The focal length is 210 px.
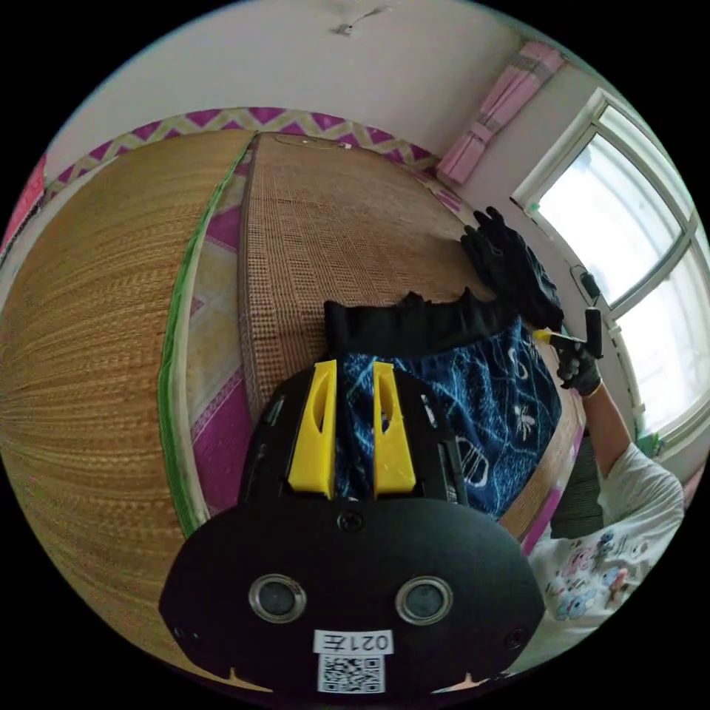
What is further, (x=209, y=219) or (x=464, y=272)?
(x=464, y=272)

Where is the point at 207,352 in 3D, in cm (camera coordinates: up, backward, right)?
(1.0, -18.9, -16.1)

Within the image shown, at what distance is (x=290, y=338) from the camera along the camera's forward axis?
22.3 cm

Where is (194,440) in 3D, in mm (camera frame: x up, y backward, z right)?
(-74, -153, -154)

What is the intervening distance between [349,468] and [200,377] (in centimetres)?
17.0

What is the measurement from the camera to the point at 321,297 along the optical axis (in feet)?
0.86

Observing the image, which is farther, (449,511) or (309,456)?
(309,456)

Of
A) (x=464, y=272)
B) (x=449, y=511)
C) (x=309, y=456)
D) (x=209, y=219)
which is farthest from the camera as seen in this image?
(x=464, y=272)

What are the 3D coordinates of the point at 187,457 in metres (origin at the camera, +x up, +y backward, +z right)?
(-0.084, -0.135, -0.150)

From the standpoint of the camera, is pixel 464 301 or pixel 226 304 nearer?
pixel 226 304

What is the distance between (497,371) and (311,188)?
0.60 meters

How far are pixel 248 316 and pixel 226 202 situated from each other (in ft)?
1.08

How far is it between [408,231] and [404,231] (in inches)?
0.59

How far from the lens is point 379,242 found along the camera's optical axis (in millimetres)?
392

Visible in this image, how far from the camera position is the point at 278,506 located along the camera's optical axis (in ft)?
0.16

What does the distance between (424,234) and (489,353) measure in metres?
0.39

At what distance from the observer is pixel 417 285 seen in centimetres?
36.6

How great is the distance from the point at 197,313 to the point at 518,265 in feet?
2.14

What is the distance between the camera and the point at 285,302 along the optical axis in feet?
0.78

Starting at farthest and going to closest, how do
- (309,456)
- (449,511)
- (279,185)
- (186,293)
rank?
(279,185), (186,293), (309,456), (449,511)

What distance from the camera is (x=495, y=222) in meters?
0.41

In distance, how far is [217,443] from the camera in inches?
6.35

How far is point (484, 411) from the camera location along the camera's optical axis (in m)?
0.26
